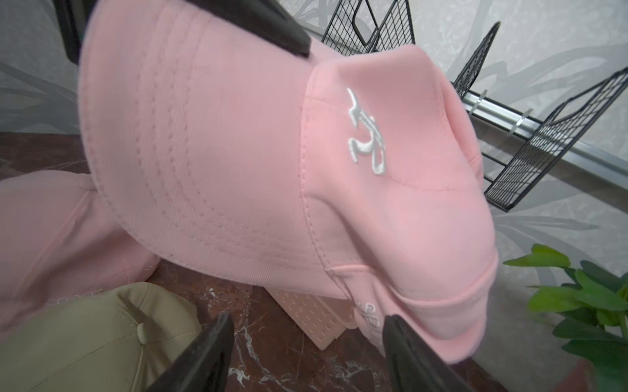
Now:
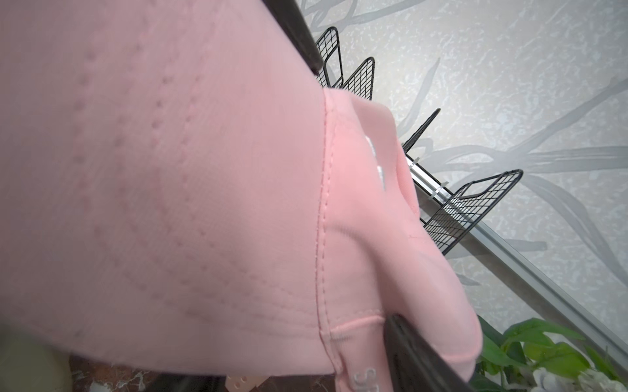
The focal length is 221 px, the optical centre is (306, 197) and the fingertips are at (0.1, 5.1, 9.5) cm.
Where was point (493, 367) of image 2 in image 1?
[606, 315]
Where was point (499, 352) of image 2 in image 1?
[614, 298]
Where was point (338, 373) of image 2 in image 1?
[350, 300]
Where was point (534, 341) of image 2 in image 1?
out of view
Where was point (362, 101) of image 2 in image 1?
[367, 61]
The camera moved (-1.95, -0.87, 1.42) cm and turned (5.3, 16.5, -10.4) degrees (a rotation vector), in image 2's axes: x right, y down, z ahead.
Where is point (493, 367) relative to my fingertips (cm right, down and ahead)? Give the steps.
Same point in image 1: (606, 315)
Lens distortion: small
Corrected for the turn = (606, 315) rotated by (-5.3, -16.5, 10.4) degrees = (464, 345)
Disparity in x = 464 - 493 = -29 px
Pixels from centre = 464 - 306 = 158 px
Depth = (focal length * move right - pixels from centre * move ahead) / disparity = (221 * (-1.95) - 158 * 1.42) / (-29) = (-430.95 - 224.36) / (-29) = -655.31 / (-29) = 22.6 cm
Right of the camera ~ 19.2 cm
Down from the camera ~ 16.3 cm
Offset = (right, down, depth) - fingertips = (19.2, 16.3, 22.6) - (0.1, 5.1, 9.5) = (19.1, 11.2, 13.1) cm
If I closed now, would that point be between the fingertips? no
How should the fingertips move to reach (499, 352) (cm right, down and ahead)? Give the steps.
Same point in image 1: (614, 298)
Lens distortion: small
Corrected for the turn = (614, 298) rotated by (-5.3, -16.5, 10.4) degrees = (469, 331)
Disparity in x = 469 - 499 = -30 px
Pixels from centre = 469 - 306 = 163 px
Depth = (focal length * move right - pixels from centre * move ahead) / disparity = (221 * (-1.95) - 163 * 1.42) / (-30) = (-430.95 - 231.46) / (-30) = -662.41 / (-30) = 22.1 cm
Right of the camera ~ 19.4 cm
Down from the camera ~ 14.5 cm
Offset = (right, down, depth) - fingertips = (19.4, 14.5, 22.1) - (0.1, 5.1, 9.5) = (19.3, 9.4, 12.6) cm
If I closed now, would that point be between the fingertips? no
